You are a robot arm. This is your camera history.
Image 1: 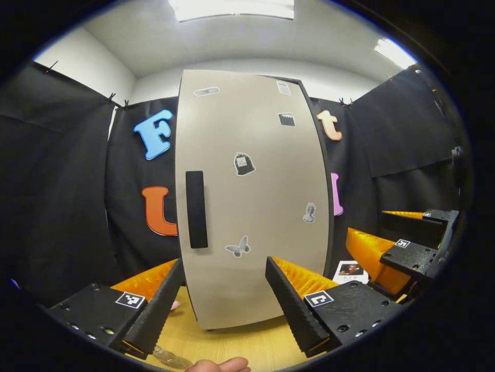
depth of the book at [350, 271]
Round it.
55 cm
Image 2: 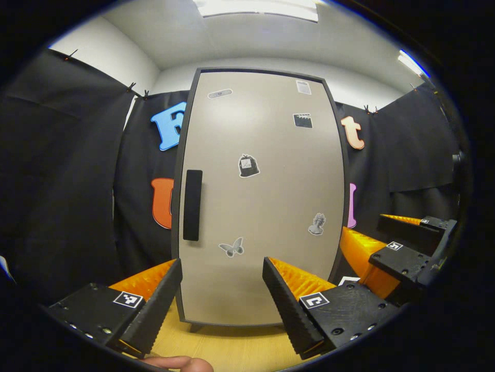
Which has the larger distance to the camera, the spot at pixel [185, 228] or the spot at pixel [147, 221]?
the spot at pixel [147, 221]
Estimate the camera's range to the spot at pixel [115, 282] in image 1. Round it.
58 cm
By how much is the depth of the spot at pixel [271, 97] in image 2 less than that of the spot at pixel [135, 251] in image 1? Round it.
35 cm
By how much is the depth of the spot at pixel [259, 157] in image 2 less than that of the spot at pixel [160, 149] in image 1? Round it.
51 cm
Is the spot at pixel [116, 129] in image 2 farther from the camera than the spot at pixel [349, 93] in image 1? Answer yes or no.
no
